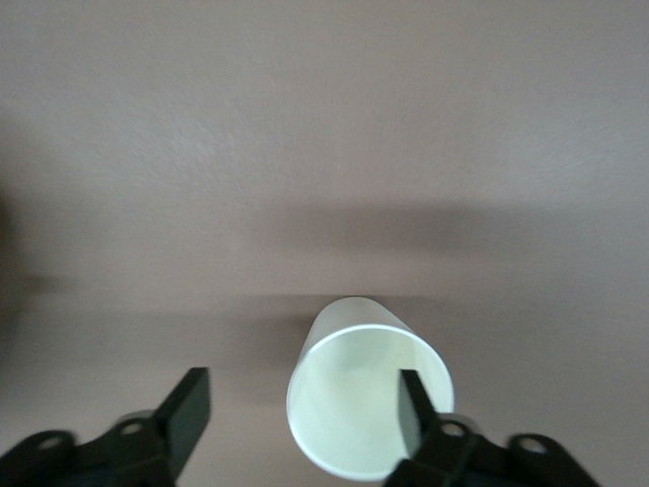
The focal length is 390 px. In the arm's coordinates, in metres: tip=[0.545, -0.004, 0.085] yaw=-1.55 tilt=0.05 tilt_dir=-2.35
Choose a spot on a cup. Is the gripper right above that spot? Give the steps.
Cup: pixel (343, 445)
Going straight down, the gripper lands at: (304, 374)
Error right in the image ≈ 0.017 m
Error up in the image ≈ -0.039 m
Image right, in the arm's axes = (cos(yaw), sin(yaw)) = (cos(-1.55), sin(-1.55)) = (0.021, -1.000)
Image up, in the arm's axes = (-sin(yaw), cos(yaw)) = (1.000, 0.021)
Move = error right × image right + error up × image up = 0.017 × (0.021, -1.000) + (-0.039) × (1.000, 0.021) = (-0.039, -0.018) m
Goal = tip + move = (0.545, -0.004) + (-0.039, -0.018) = (0.506, -0.022) m
Length of the move = √((-0.039)² + (-0.018)²) = 0.043 m
Lined up (within 0.02 m)? 0.043 ≥ 0.02, so no
